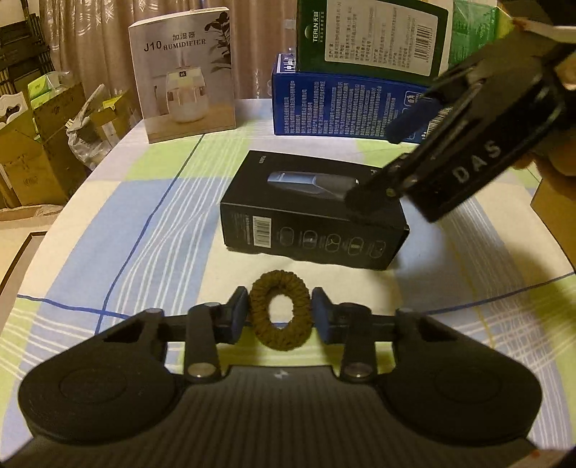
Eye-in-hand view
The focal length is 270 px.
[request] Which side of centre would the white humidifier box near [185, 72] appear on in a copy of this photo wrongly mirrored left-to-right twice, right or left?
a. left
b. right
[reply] a
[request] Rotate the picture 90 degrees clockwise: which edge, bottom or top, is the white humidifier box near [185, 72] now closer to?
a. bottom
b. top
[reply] b
